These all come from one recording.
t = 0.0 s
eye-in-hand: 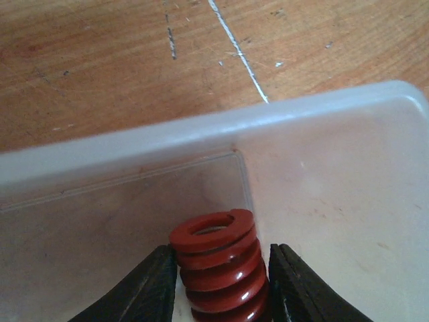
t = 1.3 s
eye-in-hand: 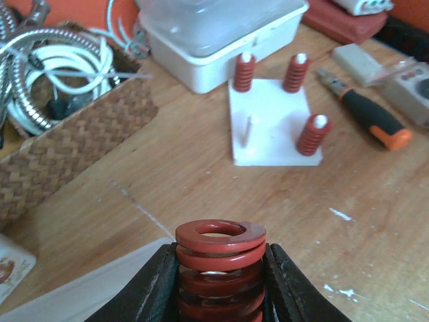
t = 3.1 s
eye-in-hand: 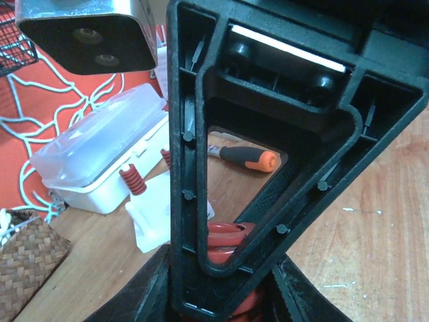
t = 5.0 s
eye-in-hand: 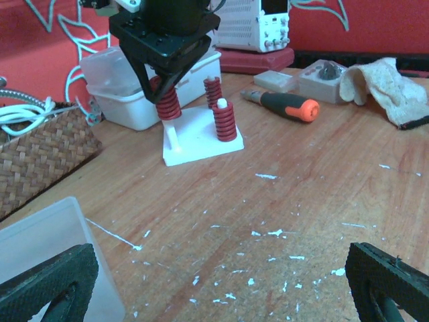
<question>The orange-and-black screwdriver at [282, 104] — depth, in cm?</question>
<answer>43 cm</answer>
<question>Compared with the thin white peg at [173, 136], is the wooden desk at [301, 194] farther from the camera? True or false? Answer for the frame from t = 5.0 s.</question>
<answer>False</answer>
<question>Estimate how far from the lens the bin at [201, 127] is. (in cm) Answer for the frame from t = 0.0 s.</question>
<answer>11 cm</answer>
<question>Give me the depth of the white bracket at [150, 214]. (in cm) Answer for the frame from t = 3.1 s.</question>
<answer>42 cm</answer>
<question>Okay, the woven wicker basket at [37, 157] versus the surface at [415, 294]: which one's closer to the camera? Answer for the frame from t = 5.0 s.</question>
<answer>The surface at [415, 294]</answer>
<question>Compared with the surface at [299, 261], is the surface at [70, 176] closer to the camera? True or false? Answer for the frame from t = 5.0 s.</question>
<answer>False</answer>
